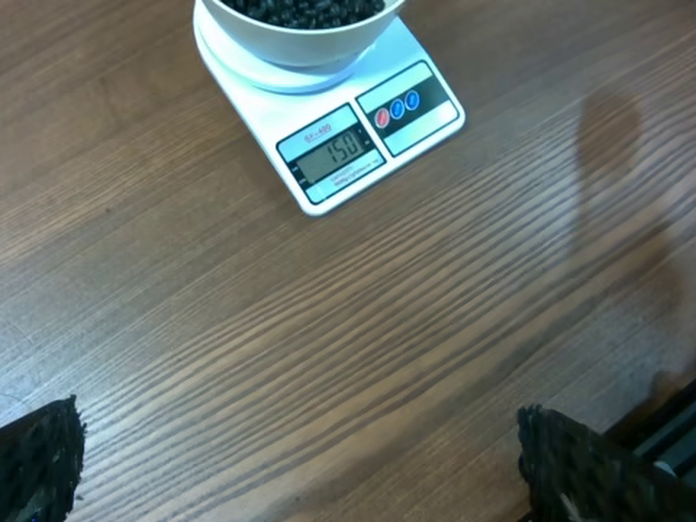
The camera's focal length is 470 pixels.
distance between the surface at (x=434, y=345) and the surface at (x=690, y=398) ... 199 mm
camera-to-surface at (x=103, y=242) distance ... 333 mm
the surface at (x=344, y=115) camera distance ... 355 mm
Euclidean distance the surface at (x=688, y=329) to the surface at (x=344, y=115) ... 313 mm
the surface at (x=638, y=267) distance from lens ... 386 mm
